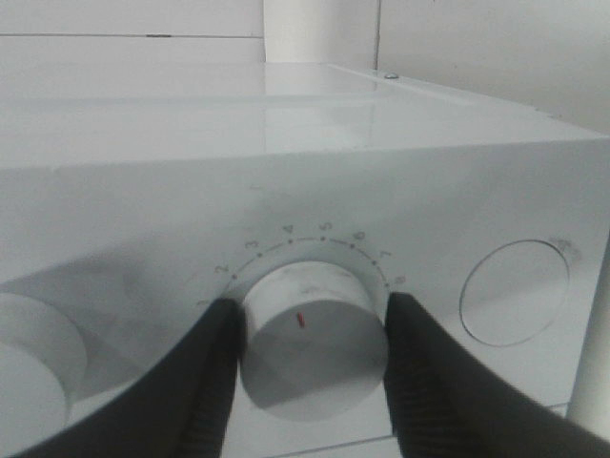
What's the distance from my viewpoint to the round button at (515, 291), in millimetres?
Looks like 138 millimetres.

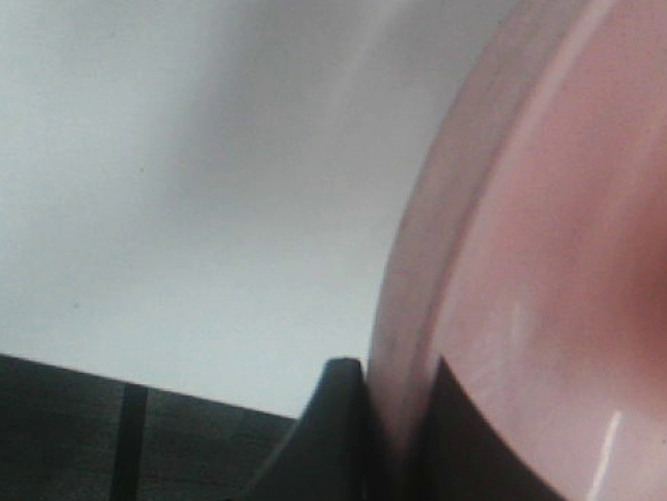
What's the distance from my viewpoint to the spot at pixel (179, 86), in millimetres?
Looks like 164 millimetres.

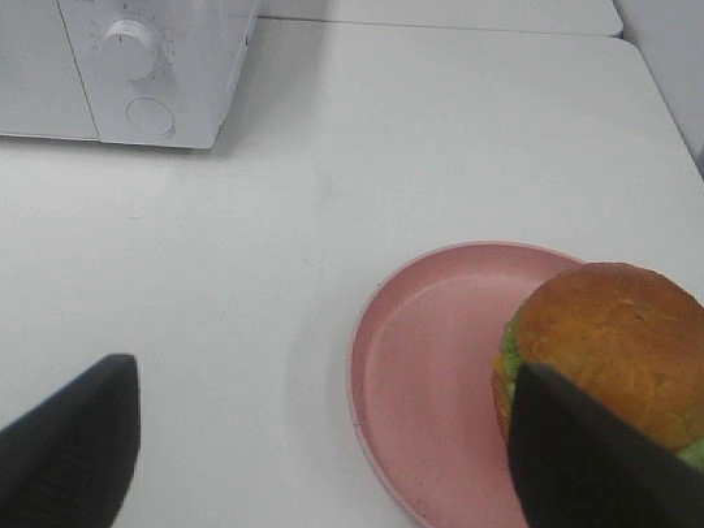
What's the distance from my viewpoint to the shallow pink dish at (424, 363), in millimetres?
Looks like 408 millimetres.

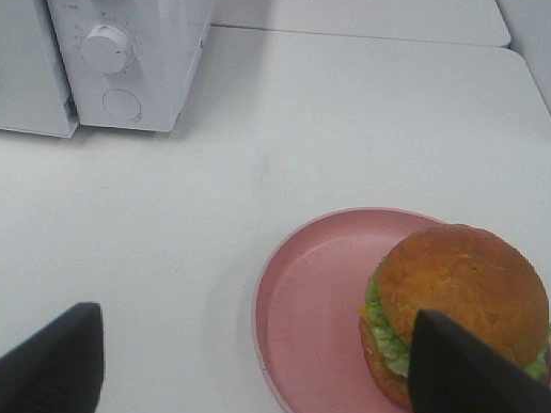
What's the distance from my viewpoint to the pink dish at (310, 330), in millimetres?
Looks like 394 millimetres.

